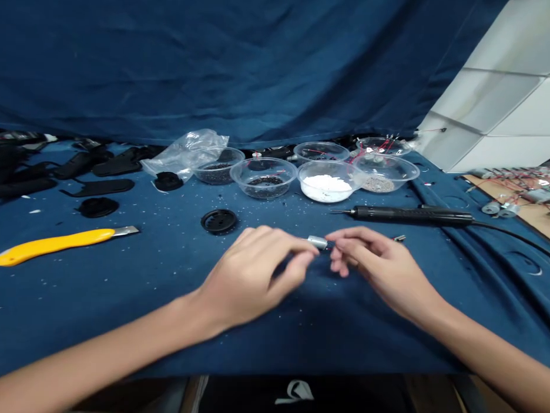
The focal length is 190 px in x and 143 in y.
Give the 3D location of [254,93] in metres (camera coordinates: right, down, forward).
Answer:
(-0.047, -0.341, 0.422)

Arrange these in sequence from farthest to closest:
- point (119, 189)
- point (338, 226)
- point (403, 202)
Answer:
1. point (119, 189)
2. point (403, 202)
3. point (338, 226)

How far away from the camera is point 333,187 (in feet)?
1.351

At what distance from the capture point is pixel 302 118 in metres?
0.452

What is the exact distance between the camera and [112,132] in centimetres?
53.3

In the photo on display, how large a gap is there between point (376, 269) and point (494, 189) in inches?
19.76

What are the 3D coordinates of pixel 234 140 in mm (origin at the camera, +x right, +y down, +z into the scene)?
(-106, -230, 494)

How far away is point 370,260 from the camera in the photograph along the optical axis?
17.9 centimetres

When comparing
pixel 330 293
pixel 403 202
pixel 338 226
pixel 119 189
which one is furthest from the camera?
pixel 119 189

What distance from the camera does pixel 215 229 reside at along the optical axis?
0.324 m

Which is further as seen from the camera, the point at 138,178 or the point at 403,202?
the point at 138,178

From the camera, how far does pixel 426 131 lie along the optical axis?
1.780ft

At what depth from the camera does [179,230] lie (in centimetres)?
33.6

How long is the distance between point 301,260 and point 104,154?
63.6cm

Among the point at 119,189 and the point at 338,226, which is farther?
the point at 119,189

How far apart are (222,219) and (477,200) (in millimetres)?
551

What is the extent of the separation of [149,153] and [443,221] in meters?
0.707

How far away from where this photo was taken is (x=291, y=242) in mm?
157

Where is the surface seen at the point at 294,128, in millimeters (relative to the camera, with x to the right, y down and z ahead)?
(51, -266, 477)

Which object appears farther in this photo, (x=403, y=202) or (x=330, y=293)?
(x=403, y=202)

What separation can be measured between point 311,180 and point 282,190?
0.076 m

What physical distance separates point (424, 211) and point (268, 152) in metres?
0.410

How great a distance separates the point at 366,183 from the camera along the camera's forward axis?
43.3cm
